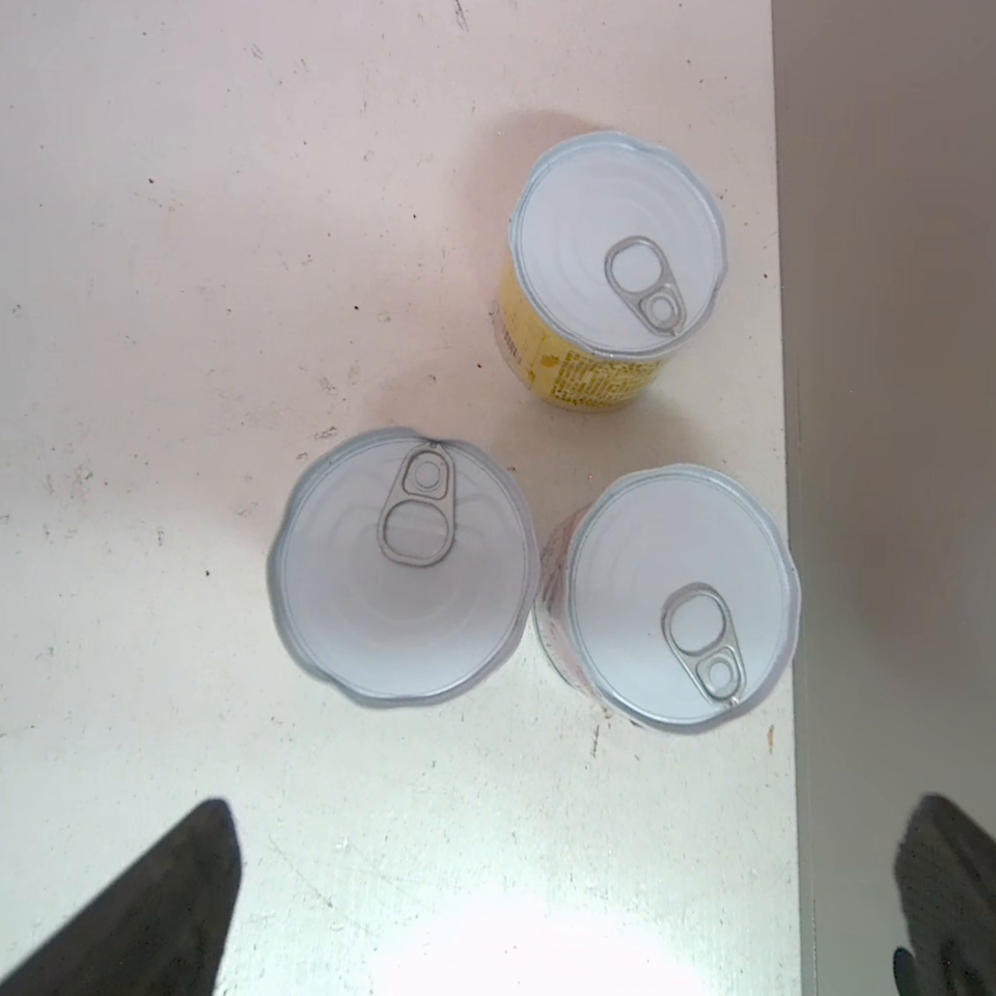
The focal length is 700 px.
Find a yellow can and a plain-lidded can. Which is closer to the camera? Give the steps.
Yellow can: pixel (617, 253), depth ≈ 22.8 cm
Plain-lidded can: pixel (405, 570), depth ≈ 19.7 cm
Comparison: 19.7 < 22.8
Closer: plain-lidded can
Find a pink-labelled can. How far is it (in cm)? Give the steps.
Position in the image: (680, 603)
Opposite edges: (593, 504), (753, 706)
Apparent size = √((753 − 593)² + (706 − 504)²) = 258 px
Physical size ≈ 7.3 cm
Distance = focal length × physical size / apparent size = 700 × 7.3 / 258 = 19.8 cm
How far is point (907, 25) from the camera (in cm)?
23.4
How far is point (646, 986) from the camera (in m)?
0.24
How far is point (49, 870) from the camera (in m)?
0.22
